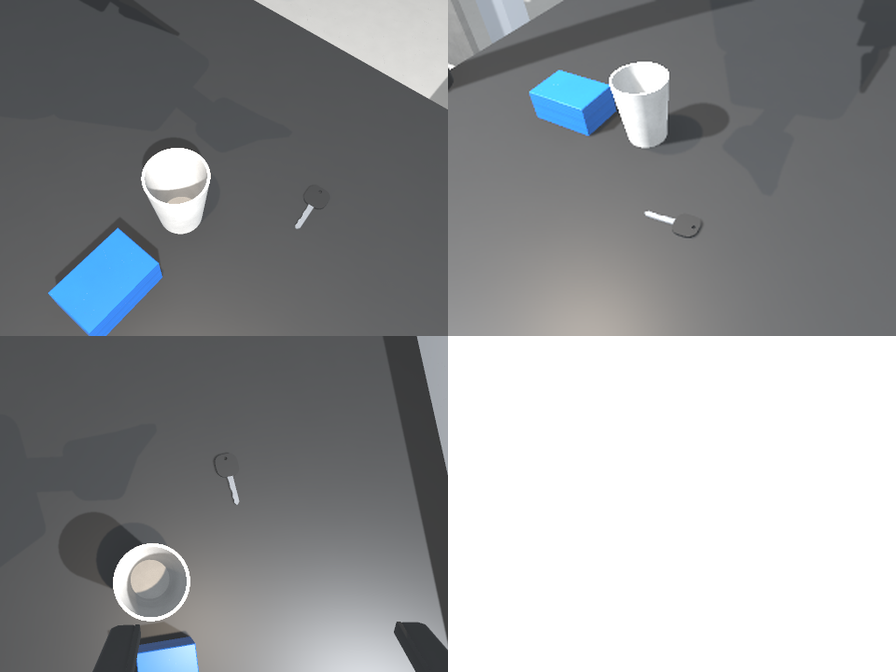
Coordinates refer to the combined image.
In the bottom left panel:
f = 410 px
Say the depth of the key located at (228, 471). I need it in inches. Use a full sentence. Seen from the camera, the key located at (228, 471) lies at a depth of 18.6 in.
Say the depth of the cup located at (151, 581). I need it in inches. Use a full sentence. Seen from the camera, the cup located at (151, 581) lies at a depth of 17.2 in.
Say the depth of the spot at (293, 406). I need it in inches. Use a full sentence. Seen from the camera, the spot at (293, 406) lies at a depth of 19.9 in.
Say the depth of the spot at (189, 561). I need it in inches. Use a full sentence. Seen from the camera, the spot at (189, 561) lies at a depth of 17.8 in.
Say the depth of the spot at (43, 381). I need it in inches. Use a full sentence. Seen from the camera, the spot at (43, 381) lies at a depth of 17.7 in.
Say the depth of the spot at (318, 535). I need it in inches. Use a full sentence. Seen from the camera, the spot at (318, 535) lies at a depth of 19.2 in.
